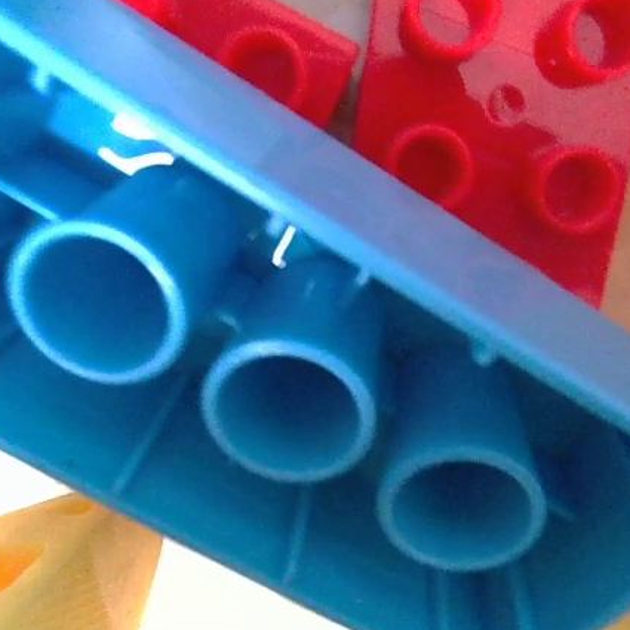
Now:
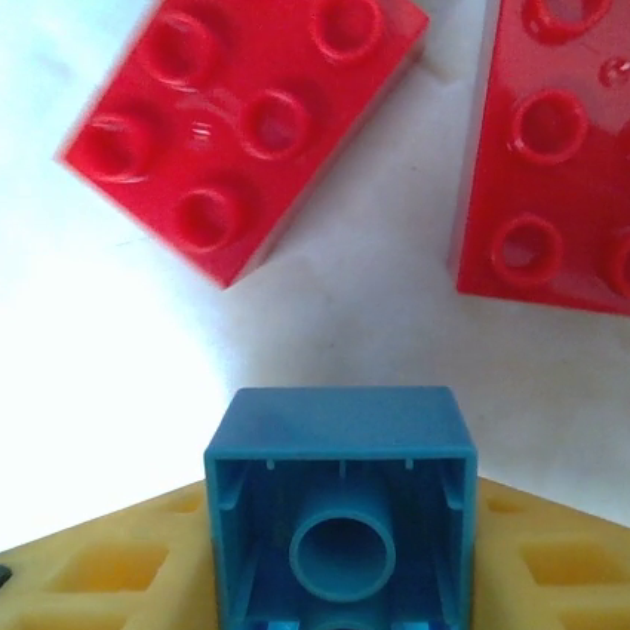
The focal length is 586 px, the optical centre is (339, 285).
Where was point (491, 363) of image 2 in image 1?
hidden
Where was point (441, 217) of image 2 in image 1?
hidden
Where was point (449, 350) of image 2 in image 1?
hidden
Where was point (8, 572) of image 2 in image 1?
on the gripper
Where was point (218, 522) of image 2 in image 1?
on the gripper
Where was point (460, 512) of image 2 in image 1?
on the gripper
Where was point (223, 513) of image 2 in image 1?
on the gripper
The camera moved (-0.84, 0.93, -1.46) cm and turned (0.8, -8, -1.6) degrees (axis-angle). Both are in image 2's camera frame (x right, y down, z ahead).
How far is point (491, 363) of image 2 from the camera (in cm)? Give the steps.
In image 1: hidden, so can't triangulate
Estimated depth ≈ 10.4 cm
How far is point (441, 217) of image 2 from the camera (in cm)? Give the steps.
In image 1: hidden, so can't triangulate
Estimated depth ≈ 10.0 cm
